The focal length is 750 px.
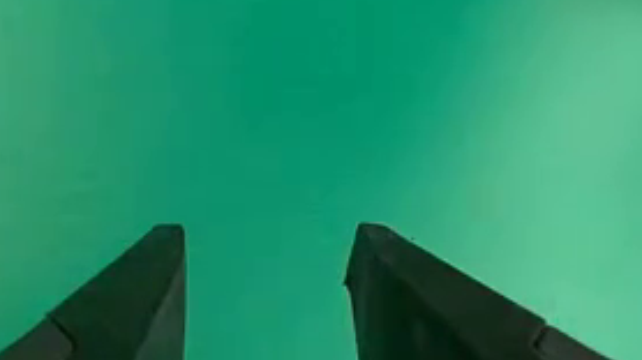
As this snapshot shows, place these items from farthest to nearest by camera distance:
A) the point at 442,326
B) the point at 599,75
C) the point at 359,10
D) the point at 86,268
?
the point at 599,75 → the point at 359,10 → the point at 86,268 → the point at 442,326

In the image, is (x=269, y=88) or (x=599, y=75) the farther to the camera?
(x=599, y=75)

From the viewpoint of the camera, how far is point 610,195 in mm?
253

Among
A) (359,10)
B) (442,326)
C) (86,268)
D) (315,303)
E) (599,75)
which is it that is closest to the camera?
(442,326)

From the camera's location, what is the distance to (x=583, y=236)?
0.796 ft

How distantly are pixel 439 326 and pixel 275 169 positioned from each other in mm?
123

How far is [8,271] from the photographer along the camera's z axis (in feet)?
0.515

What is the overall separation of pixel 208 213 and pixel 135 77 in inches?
1.55

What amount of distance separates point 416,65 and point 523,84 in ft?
0.129

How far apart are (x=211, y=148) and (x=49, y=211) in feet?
0.147

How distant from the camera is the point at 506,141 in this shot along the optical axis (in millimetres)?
239

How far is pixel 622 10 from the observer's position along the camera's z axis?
0.284 metres

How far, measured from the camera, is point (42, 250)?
0.162m

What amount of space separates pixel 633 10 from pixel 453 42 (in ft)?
0.280

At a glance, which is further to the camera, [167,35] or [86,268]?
[167,35]

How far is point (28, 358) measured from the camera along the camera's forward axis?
6.3 centimetres

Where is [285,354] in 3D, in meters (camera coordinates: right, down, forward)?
(-0.010, 0.042, 0.185)

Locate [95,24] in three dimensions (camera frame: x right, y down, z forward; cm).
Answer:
(-5.8, -4.0, 18.3)

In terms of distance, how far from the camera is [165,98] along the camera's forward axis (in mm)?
187

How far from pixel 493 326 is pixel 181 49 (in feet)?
0.446

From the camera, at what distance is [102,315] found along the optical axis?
0.239ft

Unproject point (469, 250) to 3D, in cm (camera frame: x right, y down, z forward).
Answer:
(4.0, 1.9, 22.1)
